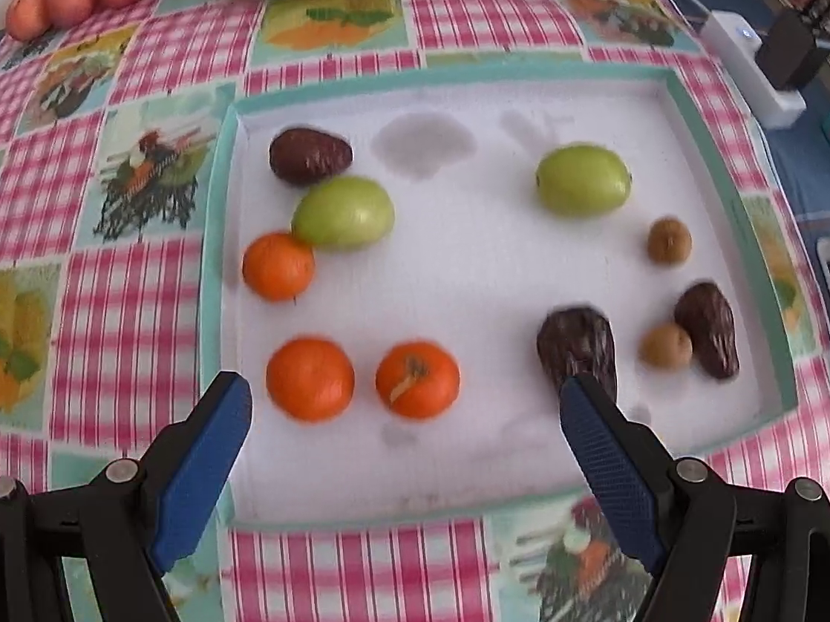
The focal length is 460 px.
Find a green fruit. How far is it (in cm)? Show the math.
Location: (349, 210)
Endpoints: (295, 212), (393, 212)
Size in the image = 393 - 295 = 98 px
True size ≈ 4.7 cm
Depth = focal length · true size / size in the image = 460 · 4.7 / 98 = 22.1 cm
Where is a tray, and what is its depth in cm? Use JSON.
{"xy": [472, 266], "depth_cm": 23.3}
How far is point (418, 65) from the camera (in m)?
0.289
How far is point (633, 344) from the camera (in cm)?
21.3
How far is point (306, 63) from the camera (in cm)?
29.5
